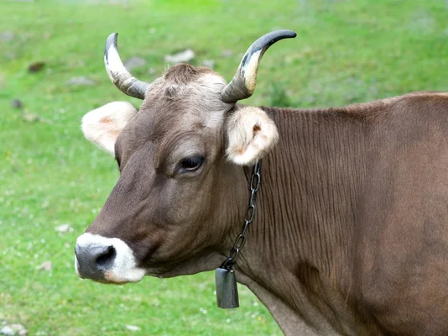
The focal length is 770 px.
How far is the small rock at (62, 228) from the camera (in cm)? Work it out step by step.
Edge pixels: (54, 230), (73, 228)
Real size ≈ 28.7 cm
Apparent size = sqrt((73 - 54)^2 + (230 - 228)^2) = 19 px
Distance = focal length * real size / apparent size = 770 * 28.7 / 19 = 1163.1 cm
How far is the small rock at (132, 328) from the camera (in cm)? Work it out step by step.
Edge pixels: (125, 327), (140, 329)
Real size ≈ 17.5 cm
Apparent size = sqrt((140 - 125)^2 + (329 - 327)^2) = 15 px
Distance = focal length * real size / apparent size = 770 * 17.5 / 15 = 898.3 cm
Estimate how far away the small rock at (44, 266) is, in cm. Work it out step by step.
Edge pixels: (35, 267), (52, 267)
Real size ≈ 22.1 cm
Apparent size = 52 - 35 = 17 px
Distance = focal length * real size / apparent size = 770 * 22.1 / 17 = 1001.0 cm
